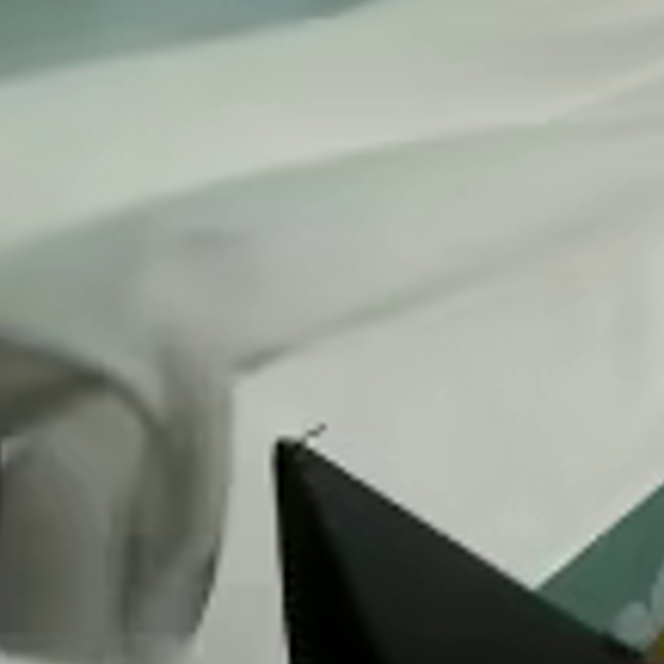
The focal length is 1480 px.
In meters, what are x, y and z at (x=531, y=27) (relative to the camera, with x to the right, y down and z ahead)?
(0.035, -0.054, 0.265)

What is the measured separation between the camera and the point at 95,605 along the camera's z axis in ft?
0.803

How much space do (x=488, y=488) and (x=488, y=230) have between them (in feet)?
0.251

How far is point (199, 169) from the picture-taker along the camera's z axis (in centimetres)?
21.4

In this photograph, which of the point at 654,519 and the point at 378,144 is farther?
the point at 654,519

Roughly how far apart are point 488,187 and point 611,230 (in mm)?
57

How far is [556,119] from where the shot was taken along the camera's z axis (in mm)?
288

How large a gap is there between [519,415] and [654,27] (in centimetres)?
8.9

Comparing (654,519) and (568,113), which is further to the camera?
(654,519)

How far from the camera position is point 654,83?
31.0cm

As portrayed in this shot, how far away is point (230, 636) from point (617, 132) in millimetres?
128

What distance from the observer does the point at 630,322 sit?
1.167 feet

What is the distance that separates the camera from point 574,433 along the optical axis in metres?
0.362

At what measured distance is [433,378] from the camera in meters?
0.296

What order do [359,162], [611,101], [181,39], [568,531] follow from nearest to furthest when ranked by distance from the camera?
[181,39]
[359,162]
[611,101]
[568,531]

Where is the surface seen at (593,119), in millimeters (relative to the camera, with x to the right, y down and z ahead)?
(51, -42, 299)

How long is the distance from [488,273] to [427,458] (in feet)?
0.138

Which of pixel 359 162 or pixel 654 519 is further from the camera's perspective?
pixel 654 519

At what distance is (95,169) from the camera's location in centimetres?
19.8

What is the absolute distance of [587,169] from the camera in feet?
1.000

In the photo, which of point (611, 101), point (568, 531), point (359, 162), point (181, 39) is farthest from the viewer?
point (568, 531)

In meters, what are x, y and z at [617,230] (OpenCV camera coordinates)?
(0.061, -0.022, 0.328)
